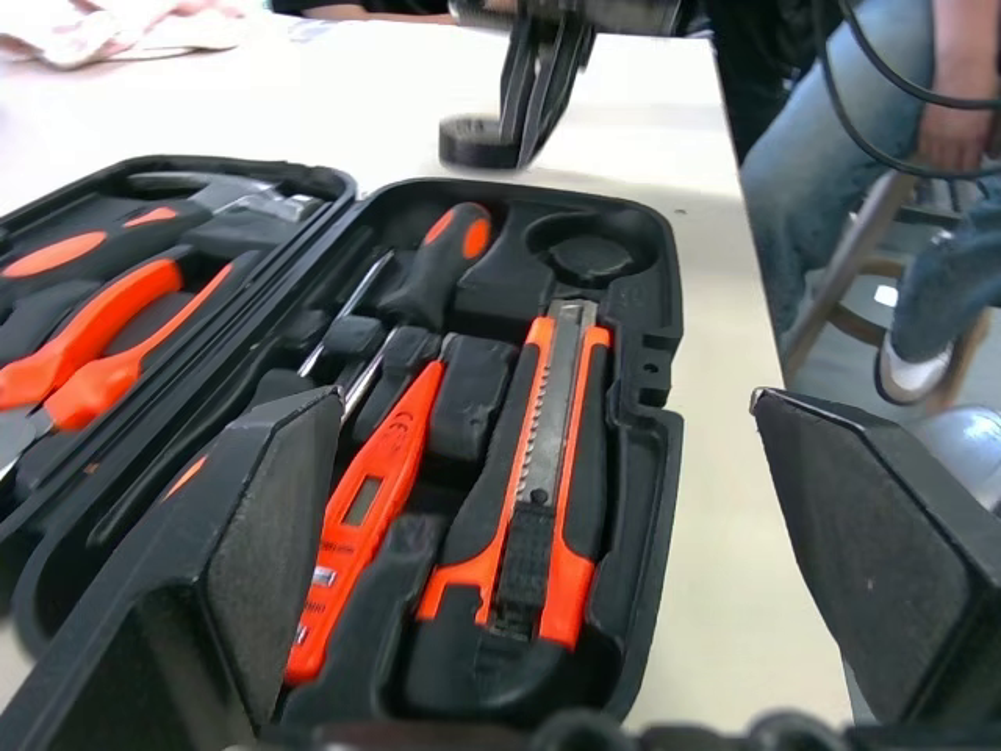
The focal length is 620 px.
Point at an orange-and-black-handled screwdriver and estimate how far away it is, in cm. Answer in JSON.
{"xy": [509, 585], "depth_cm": 14.2}
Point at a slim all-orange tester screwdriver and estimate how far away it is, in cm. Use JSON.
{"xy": [369, 496], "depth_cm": 16.7}
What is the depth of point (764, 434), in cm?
10.1
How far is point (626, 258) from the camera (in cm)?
26.5
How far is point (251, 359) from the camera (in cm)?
21.1
